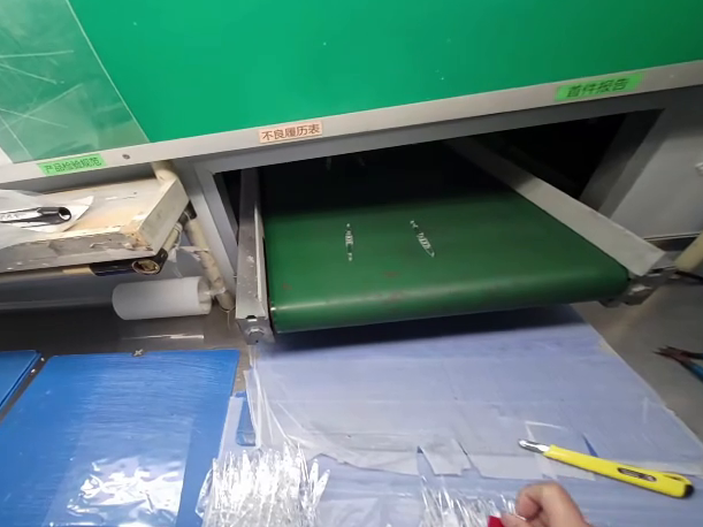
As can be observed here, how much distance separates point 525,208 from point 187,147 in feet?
1.688

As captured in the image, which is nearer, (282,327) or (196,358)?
(282,327)

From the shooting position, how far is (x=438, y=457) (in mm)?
404

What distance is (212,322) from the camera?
60.3 cm

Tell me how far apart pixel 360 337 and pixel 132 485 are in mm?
410

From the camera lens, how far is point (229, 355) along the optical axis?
0.540m

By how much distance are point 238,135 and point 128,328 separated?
1.616 ft

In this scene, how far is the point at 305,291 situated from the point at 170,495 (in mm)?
371

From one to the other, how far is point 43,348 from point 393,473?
0.671 meters

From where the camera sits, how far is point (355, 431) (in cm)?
42.5

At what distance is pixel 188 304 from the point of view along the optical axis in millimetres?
595

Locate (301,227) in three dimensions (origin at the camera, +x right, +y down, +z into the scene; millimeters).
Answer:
(-90, -80, 639)

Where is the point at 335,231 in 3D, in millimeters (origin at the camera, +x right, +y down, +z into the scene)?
(-31, -66, 620)

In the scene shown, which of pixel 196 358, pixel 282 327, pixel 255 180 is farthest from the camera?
pixel 255 180

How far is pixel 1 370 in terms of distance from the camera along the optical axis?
0.500 metres

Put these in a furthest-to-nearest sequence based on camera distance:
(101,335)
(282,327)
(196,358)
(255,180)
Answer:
(255,180)
(101,335)
(196,358)
(282,327)

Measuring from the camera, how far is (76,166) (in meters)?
0.410

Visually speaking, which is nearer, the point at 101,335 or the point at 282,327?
the point at 282,327

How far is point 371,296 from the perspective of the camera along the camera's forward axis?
0.484 meters

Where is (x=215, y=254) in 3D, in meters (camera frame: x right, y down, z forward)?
(-0.226, -0.023, 0.580)

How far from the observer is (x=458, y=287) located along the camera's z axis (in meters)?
0.506

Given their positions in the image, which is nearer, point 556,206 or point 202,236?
point 202,236

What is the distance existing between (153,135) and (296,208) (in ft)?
0.947
